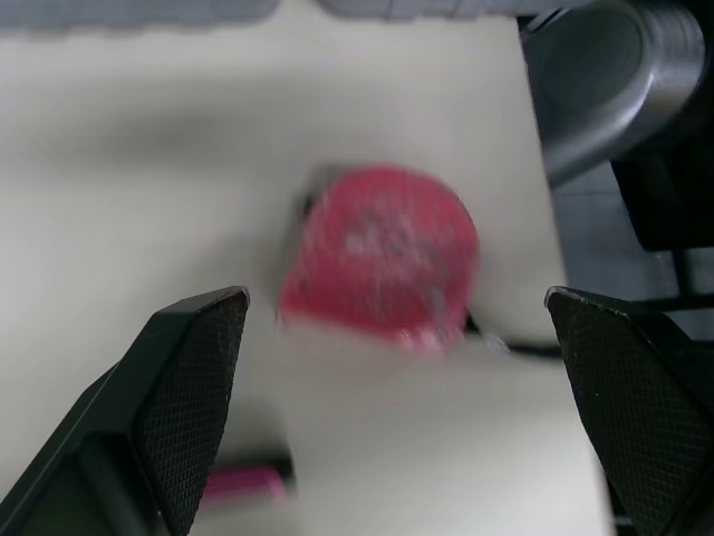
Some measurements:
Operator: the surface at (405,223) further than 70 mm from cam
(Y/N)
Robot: Y.
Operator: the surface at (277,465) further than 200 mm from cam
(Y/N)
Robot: N.
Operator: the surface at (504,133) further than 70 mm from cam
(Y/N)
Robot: Y.
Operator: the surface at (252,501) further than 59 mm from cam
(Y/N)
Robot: Y.
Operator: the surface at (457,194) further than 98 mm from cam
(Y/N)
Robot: Y.
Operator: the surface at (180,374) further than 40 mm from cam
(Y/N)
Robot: Y.
